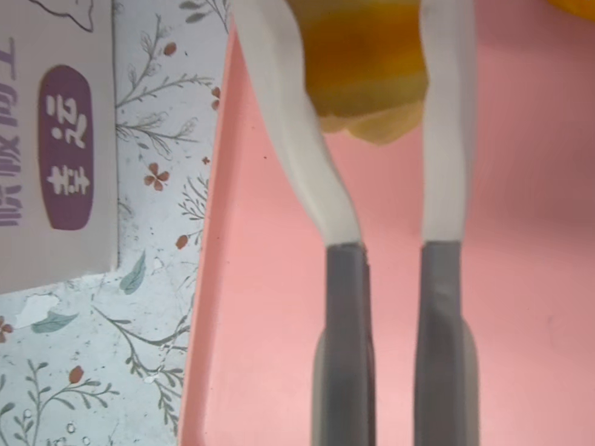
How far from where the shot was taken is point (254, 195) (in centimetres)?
22.5

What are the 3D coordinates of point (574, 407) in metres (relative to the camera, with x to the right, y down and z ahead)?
(0.134, 0.084, 0.168)

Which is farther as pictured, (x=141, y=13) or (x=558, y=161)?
(x=141, y=13)

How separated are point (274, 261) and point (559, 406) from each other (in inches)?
6.29

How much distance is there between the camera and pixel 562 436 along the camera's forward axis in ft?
0.560

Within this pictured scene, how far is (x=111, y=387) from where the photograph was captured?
26.2 centimetres

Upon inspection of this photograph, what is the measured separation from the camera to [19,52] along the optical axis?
202 mm

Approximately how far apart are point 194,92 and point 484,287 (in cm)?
18.1

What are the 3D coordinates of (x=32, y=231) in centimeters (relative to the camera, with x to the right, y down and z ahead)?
(-11.0, 0.4, 20.9)

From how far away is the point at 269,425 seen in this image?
22.5cm

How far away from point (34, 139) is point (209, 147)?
2.79 inches

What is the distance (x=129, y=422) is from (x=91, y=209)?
0.116 m

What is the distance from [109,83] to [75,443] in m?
0.195

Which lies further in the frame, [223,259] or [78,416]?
[78,416]

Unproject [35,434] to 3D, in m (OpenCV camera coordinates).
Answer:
(-0.150, 0.119, 0.281)

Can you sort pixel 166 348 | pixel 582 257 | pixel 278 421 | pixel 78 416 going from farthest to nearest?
1. pixel 78 416
2. pixel 166 348
3. pixel 278 421
4. pixel 582 257

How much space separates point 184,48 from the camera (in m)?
0.242

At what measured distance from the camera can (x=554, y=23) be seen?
6.73 inches

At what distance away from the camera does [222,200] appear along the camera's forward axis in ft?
0.743

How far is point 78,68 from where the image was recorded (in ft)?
0.755

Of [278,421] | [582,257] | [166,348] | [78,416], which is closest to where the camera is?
[582,257]

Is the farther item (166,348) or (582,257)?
(166,348)

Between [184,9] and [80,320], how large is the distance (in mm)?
174
